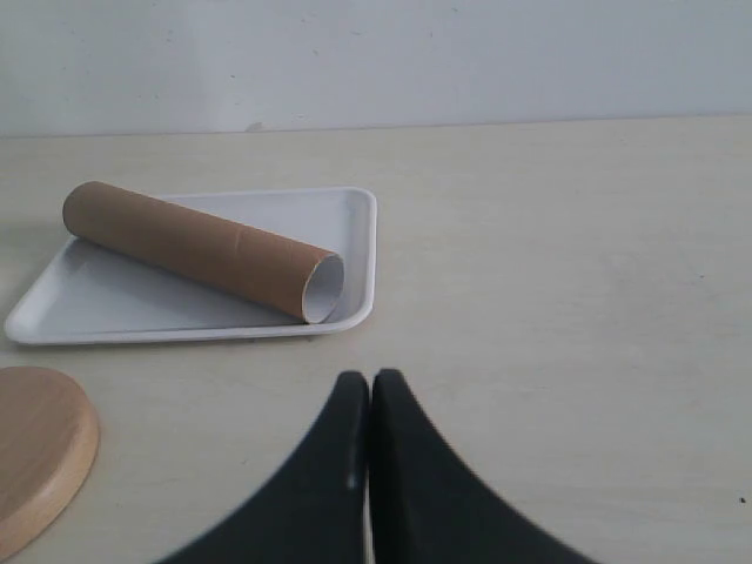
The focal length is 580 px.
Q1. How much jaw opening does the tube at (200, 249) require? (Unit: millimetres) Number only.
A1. 51

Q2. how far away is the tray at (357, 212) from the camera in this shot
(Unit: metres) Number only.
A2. 0.516

